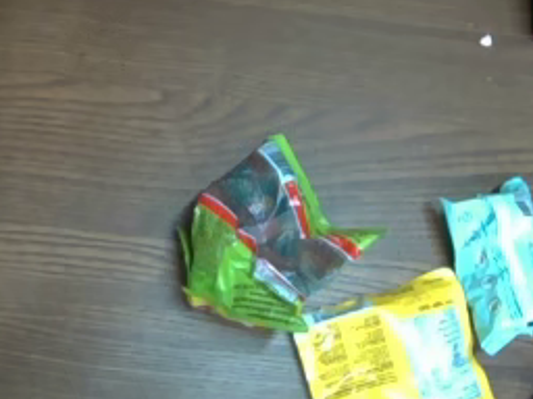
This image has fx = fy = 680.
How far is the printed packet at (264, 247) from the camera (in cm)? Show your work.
Real size: about 10.5 cm
Opposite edges: (204, 190), (311, 292)
Apparent size = sqrt((311 - 204)^2 + (292 - 190)^2) = 148 px
Depth = focal length * real size / apparent size = 680 * 10.5 / 148 = 48.2 cm
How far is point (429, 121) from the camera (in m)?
0.568
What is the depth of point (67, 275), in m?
0.505
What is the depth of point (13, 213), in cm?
51.4
